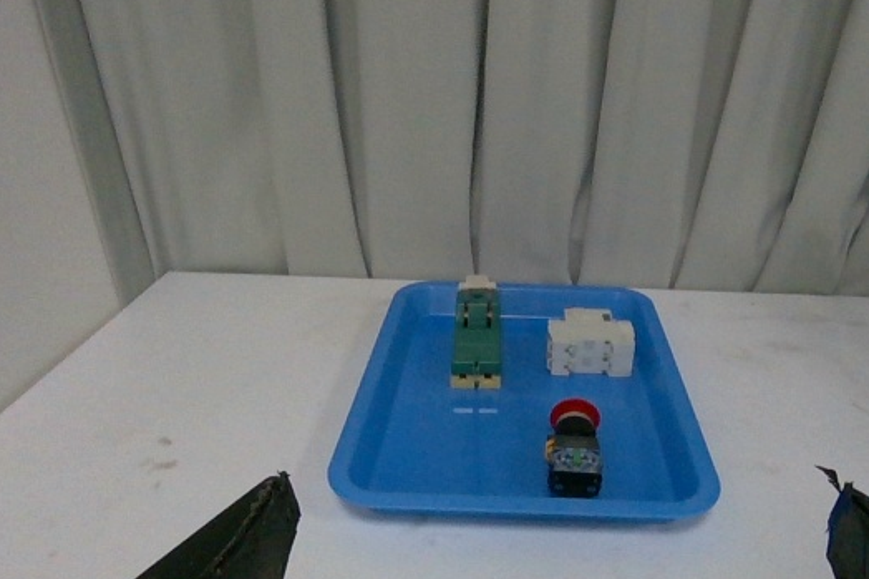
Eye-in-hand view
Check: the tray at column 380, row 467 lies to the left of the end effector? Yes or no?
yes

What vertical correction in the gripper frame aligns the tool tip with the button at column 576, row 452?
22.6 centimeters down

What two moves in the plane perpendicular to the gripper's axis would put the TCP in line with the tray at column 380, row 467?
9.2 centimeters left / 25.4 centimeters down

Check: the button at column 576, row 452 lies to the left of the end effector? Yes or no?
no

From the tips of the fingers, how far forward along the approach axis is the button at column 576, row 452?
about 28.4 centimeters

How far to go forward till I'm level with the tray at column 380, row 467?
about 30.1 centimeters

